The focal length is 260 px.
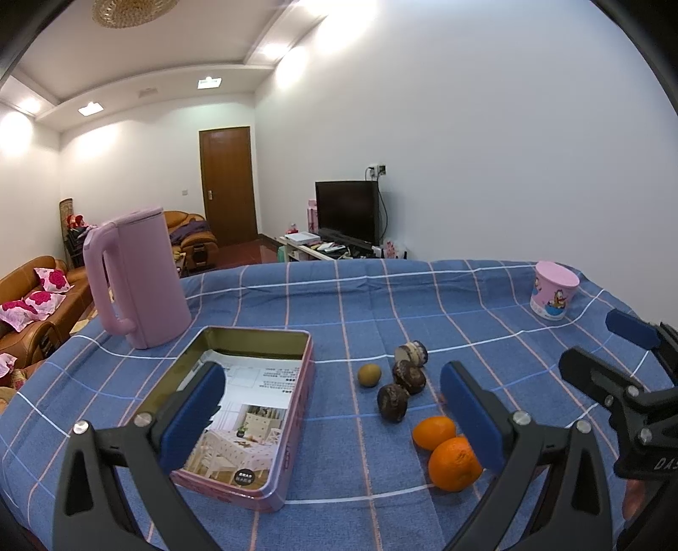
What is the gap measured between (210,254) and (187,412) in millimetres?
3364

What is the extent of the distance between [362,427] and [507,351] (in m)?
0.239

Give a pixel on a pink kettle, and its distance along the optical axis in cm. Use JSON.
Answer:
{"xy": [140, 275], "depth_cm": 31.5}

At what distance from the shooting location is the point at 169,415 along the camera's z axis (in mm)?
66

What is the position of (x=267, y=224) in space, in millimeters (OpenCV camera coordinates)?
(-1061, -1075, 4103)

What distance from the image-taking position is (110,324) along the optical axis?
26.5 cm

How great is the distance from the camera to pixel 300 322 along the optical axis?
412mm

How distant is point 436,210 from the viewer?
1.365 metres

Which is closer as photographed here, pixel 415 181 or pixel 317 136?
pixel 415 181

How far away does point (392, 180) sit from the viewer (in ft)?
5.229

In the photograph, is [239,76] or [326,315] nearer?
[326,315]

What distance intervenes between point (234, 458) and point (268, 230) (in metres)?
4.249

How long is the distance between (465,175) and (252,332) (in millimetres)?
1301

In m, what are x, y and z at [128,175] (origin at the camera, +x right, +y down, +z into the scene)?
(-3.175, -1.782, 2.807)

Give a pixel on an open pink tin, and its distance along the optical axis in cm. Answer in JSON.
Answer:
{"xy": [254, 407], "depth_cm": 25.0}

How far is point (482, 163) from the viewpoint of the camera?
1.005 m

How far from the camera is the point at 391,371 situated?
0.297 metres

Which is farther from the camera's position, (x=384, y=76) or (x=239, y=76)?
(x=239, y=76)

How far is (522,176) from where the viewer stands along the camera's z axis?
84.1cm
